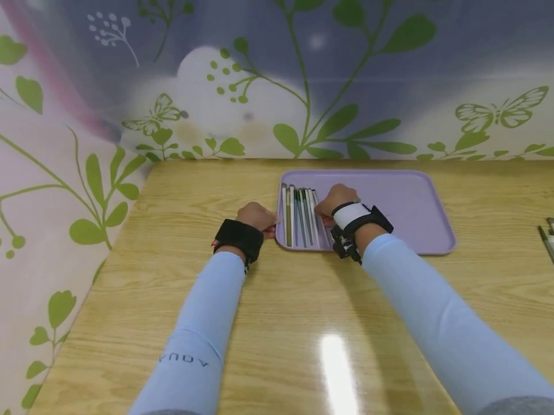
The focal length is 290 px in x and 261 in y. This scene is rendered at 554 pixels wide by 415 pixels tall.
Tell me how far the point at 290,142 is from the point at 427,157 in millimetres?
287

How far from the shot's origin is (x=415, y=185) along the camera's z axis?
589 mm

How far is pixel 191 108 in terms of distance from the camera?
0.562 metres

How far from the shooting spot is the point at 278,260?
49.9cm

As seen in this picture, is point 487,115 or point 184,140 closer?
point 487,115

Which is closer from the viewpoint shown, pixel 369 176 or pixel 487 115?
pixel 487 115

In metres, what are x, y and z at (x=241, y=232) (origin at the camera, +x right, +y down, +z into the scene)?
(-0.051, 0.040, 0.409)

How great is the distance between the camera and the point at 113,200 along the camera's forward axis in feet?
1.739

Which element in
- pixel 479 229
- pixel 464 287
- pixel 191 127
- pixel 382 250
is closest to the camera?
pixel 382 250

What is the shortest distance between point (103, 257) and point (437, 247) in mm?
581

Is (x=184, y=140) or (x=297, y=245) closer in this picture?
(x=297, y=245)

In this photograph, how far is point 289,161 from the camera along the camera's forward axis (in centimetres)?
66.8

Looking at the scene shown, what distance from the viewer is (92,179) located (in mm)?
480

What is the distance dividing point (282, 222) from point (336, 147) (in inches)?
7.97

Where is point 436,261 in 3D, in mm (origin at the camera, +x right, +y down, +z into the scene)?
(261, 98, 486)

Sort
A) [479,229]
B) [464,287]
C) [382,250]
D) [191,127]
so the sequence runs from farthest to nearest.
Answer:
[191,127], [479,229], [464,287], [382,250]

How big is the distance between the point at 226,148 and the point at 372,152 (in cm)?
30.7

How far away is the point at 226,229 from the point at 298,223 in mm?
180

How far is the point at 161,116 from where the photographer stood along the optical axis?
577 millimetres

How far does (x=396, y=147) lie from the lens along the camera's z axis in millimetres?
575

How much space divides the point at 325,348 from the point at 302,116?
423 mm

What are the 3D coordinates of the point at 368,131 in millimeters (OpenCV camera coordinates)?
(168, -157, 544)

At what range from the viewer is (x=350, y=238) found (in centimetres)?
41.3
